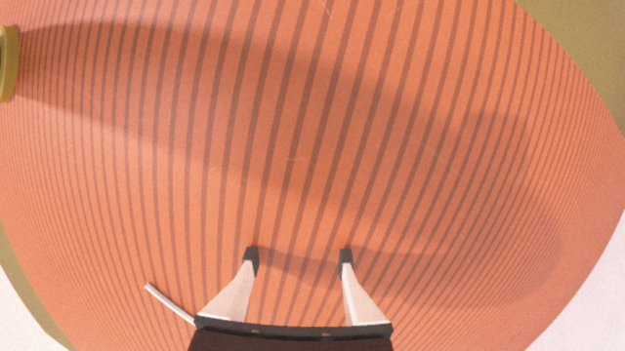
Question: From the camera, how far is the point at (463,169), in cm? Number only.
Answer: 15

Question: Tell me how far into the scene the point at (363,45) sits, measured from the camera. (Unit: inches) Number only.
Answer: 5

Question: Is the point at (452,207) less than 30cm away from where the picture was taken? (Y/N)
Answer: Y

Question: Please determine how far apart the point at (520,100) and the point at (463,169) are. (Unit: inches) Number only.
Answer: 3

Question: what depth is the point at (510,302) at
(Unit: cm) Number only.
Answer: 23

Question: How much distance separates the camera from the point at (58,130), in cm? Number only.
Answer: 13

